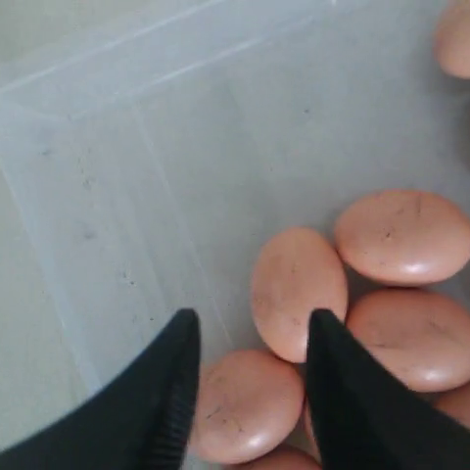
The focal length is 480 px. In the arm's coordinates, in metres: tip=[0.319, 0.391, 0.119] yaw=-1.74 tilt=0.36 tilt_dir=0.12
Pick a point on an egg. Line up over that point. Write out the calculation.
Egg: pixel (300, 276)
Where the gripper would land: (272, 291)
Error right in the picture ~ 0.011 m
Error up in the picture ~ 0.007 m
Picture right, in the arm's axes = (cos(yaw), sin(yaw)) = (cos(-1.74), sin(-1.74)) = (-0.168, -0.986)
Picture up, in the arm's axes = (-sin(yaw), cos(yaw)) = (0.986, -0.168)
Move = error right * picture right + error up * picture up = 0.011 * (-0.168, -0.986) + 0.007 * (0.986, -0.168) = (0.005, -0.012) m
Target = tip + move = (0.319, 0.391) + (0.005, -0.012) = (0.324, 0.379) m
Distance to move = sqrt(0.005**2 + (-0.012)**2) = 0.013 m
Already lined up (within 0.02 m)? 0.013 < 0.02, so yes
